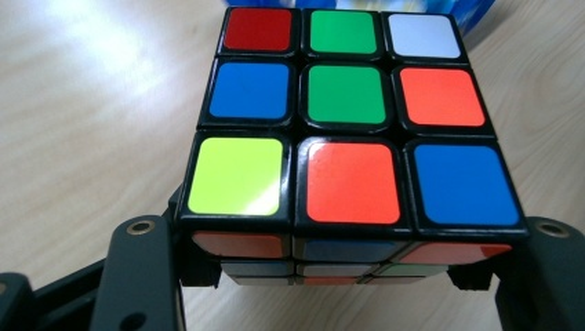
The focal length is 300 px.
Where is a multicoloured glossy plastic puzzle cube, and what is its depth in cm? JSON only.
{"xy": [348, 188], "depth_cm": 5.5}
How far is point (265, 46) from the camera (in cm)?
7.1
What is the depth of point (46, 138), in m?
0.171
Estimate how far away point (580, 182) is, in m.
0.159
